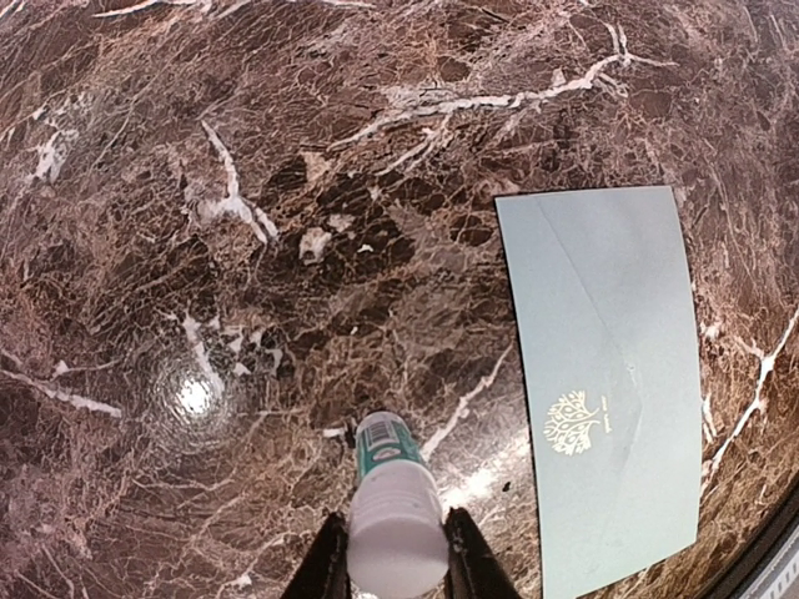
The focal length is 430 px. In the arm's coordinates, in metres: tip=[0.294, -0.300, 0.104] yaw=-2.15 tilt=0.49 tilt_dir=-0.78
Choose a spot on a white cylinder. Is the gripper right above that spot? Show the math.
White cylinder: at (397, 549)
Spot straight below the gripper: (399, 528)
Offset right in the picture ≈ -0.002 m
Offset up in the picture ≈ 0.001 m
Picture right, in the arm's axes = (cos(yaw), sin(yaw)) = (cos(-2.15), sin(-2.15)) = (-0.547, -0.837)
Picture up, in the arm's axes = (-sin(yaw), cos(yaw)) = (0.837, -0.547)
Move = offset right * picture right + offset up * picture up = -0.002 * (-0.547, -0.837) + 0.001 * (0.837, -0.547) = (0.002, 0.001) m
Goal = tip + move = (0.294, -0.300) + (0.002, 0.001) = (0.296, -0.299) m
Length of the move = sqrt(0.002^2 + 0.001^2) = 0.002 m
Lined up (within 0.02 m)? 0.002 < 0.02, so yes
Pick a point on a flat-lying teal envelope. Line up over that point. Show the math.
Flat-lying teal envelope: at (601, 281)
Spot straight below the gripper: (399, 528)
Offset right in the picture ≈ 0.110 m
Offset up in the picture ≈ 0.068 m
Picture right, in the arm's axes = (cos(yaw), sin(yaw)) = (cos(-2.15), sin(-2.15)) = (-0.547, -0.837)
Picture up, in the arm's axes = (-sin(yaw), cos(yaw)) = (0.837, -0.547)
Move = offset right * picture right + offset up * picture up = 0.110 * (-0.547, -0.837) + 0.068 * (0.837, -0.547) = (-0.003, -0.129) m
Goal = tip + move = (0.294, -0.300) + (-0.003, -0.129) = (0.291, -0.429) m
Length of the move = sqrt((-0.003)^2 + (-0.129)^2) = 0.129 m
Lined up before the move (within 0.02 m)? 0.129 >= 0.02, so no
